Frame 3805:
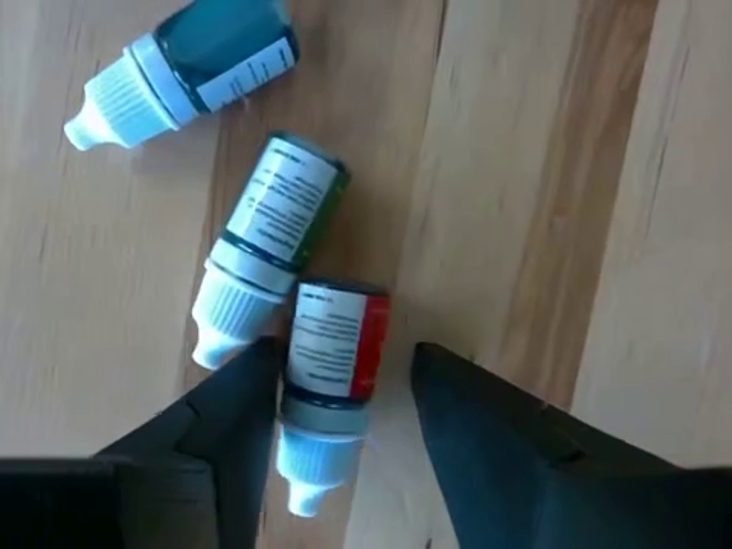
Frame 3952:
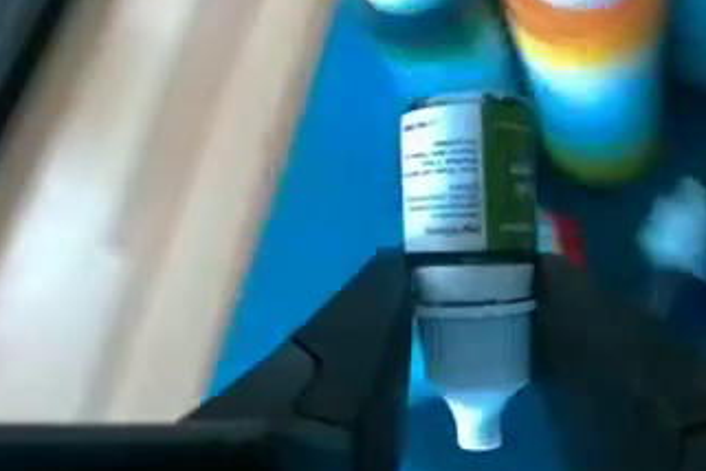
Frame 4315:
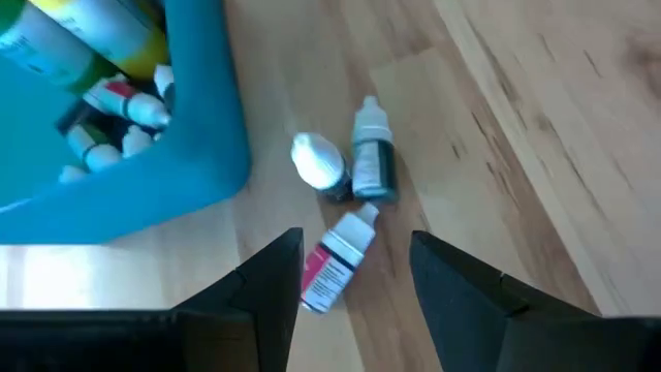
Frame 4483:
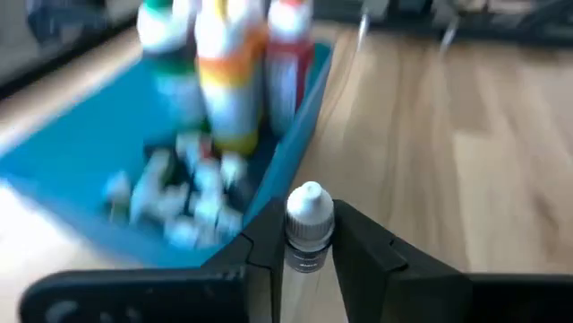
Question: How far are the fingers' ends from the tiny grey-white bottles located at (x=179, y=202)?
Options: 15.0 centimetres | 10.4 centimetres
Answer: 10.4 centimetres

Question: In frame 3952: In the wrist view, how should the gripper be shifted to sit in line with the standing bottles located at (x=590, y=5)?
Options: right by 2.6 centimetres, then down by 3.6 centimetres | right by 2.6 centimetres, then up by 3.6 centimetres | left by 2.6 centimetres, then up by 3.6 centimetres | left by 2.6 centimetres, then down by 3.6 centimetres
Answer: right by 2.6 centimetres, then up by 3.6 centimetres

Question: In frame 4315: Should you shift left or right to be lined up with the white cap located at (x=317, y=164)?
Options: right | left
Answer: left

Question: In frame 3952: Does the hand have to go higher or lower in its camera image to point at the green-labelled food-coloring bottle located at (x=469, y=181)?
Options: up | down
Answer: up

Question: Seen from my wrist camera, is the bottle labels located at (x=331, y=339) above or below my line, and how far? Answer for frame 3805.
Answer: up by 1.4 centimetres

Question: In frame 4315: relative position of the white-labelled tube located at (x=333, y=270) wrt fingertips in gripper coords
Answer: left by 1.0 centimetres, then down by 1.8 centimetres, then forward by 1.4 centimetres

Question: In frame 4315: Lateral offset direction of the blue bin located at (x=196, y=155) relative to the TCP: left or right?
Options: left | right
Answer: left

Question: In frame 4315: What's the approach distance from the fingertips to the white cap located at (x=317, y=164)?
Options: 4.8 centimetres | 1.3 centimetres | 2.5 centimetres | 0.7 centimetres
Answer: 2.5 centimetres

